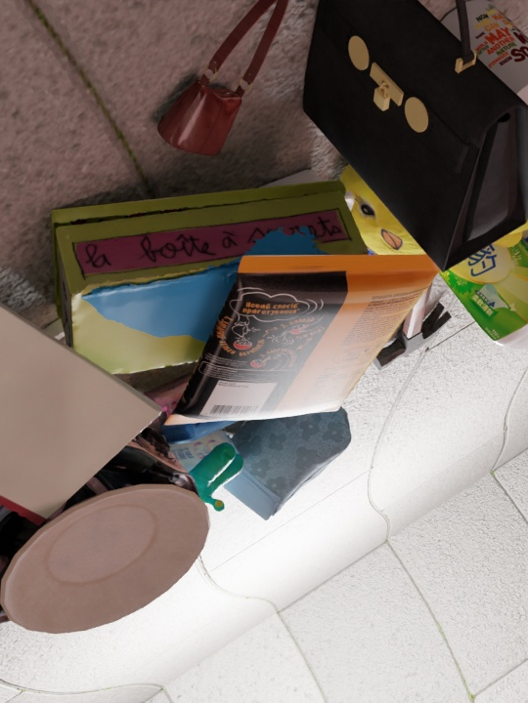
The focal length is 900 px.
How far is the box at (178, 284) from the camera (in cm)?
67.5
